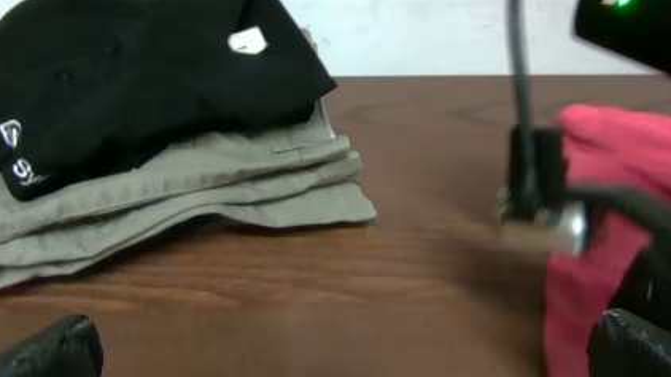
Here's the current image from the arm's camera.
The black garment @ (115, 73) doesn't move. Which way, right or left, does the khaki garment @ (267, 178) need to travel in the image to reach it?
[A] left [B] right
[A]
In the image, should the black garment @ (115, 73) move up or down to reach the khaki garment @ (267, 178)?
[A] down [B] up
[A]
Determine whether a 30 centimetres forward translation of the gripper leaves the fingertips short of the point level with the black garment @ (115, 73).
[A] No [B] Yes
[A]
